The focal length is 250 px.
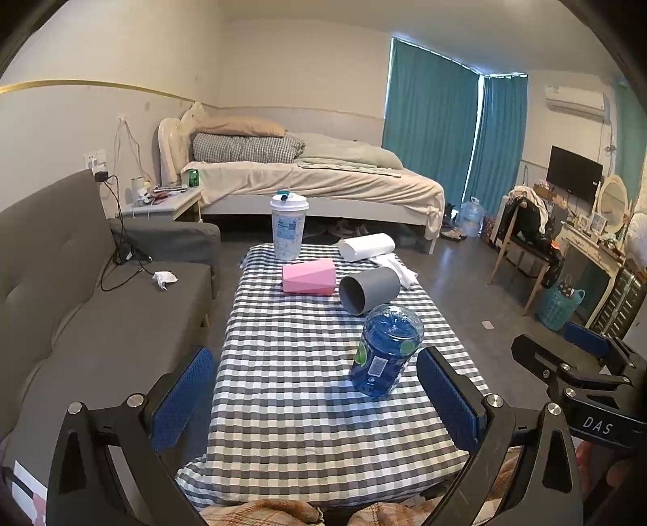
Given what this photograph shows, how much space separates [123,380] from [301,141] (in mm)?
1945

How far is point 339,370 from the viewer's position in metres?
0.329

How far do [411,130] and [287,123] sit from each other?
1651mm

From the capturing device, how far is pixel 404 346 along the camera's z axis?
0.826 feet

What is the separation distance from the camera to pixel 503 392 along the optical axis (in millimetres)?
791

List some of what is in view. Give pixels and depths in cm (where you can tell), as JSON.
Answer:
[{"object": "checked tablecloth", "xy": [282, 424], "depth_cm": 25.1}, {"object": "grey sofa", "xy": [101, 323]}, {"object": "grey cup", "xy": [368, 289], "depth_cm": 40.4}, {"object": "blue translucent cup", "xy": [385, 352], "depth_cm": 25.0}, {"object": "pink cup", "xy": [309, 276], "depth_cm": 45.0}, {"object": "white lidded tumbler", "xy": [289, 228], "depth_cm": 53.8}]

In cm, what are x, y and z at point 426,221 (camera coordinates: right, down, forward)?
(87.6, -44.0, 177.9)

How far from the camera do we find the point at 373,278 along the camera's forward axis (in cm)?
42.5

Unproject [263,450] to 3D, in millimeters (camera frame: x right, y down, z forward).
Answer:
(-55, 188, 219)

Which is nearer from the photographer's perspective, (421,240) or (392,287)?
(392,287)

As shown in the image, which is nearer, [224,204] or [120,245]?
[120,245]

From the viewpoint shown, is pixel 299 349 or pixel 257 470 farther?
pixel 299 349

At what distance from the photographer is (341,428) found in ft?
0.827

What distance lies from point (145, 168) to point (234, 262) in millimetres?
889

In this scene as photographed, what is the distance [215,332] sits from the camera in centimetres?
98.3

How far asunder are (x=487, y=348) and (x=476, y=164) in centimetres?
321.8

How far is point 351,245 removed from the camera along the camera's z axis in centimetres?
59.0

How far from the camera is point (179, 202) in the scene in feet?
3.690
